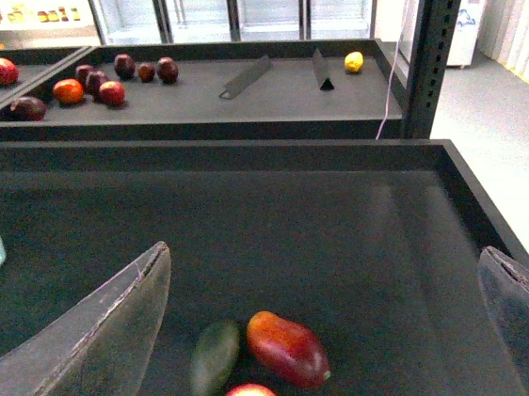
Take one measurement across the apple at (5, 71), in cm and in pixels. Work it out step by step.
Physical span ≈ 9.4 cm
Endpoints: (5, 58), (5, 85)
Span in the image = 85 - 58 = 27 px
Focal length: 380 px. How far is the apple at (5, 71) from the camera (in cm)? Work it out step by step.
Distance from the camera = focal length × physical span / span in the image = 380 × 9.4 / 27 = 132.3 cm
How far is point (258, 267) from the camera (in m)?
0.61
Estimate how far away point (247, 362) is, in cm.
47.4
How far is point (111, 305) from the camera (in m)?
0.07
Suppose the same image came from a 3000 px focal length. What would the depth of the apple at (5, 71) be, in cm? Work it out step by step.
Distance from the camera = focal length × physical span / span in the image = 3000 × 9.4 / 27 = 1044.4 cm
